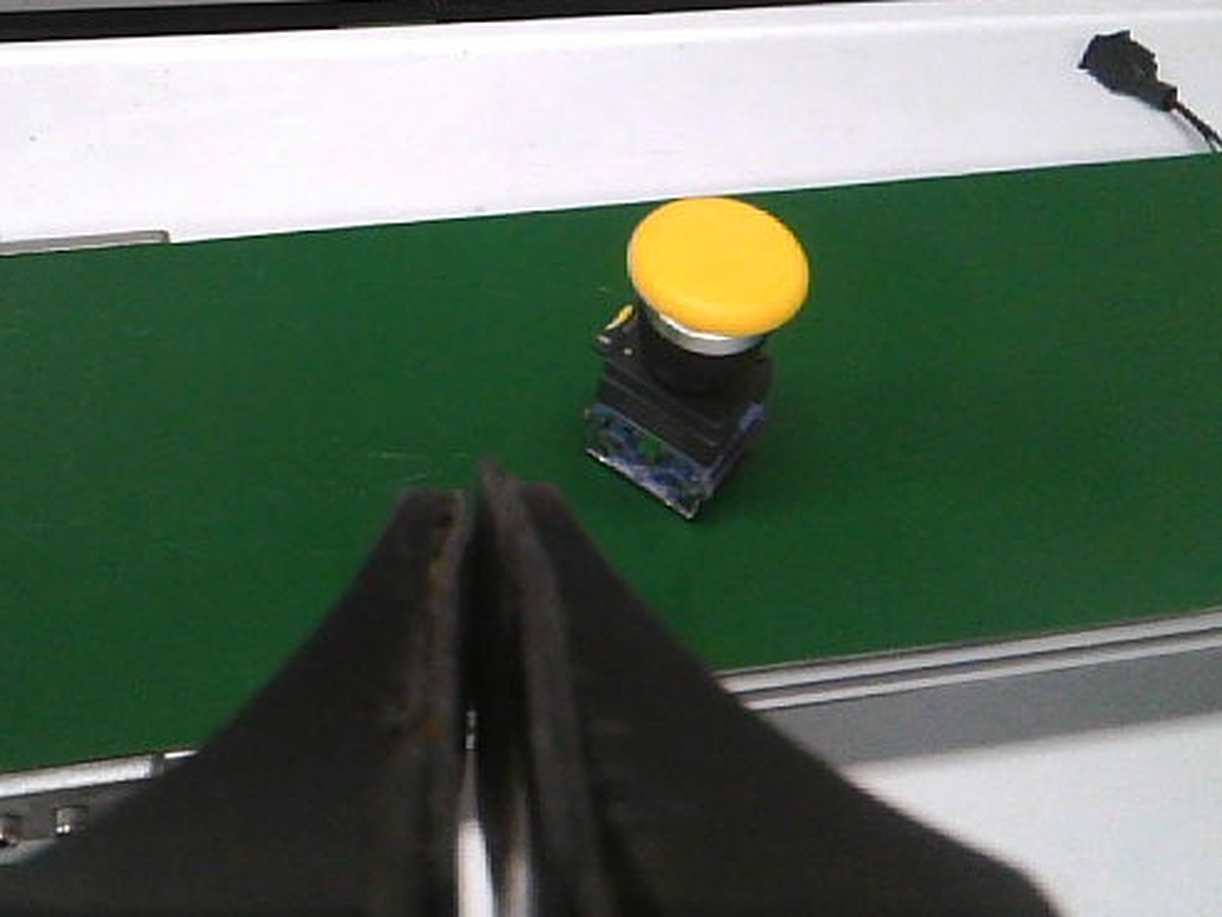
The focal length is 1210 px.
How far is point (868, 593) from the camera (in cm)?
29.0
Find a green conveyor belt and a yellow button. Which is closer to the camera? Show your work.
Green conveyor belt: at (137, 454), depth ≈ 30.9 cm
Yellow button: at (717, 266), depth ≈ 25.9 cm
Comparison: 25.9 < 30.9
Closer: yellow button
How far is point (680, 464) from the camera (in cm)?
29.0
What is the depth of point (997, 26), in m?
0.550
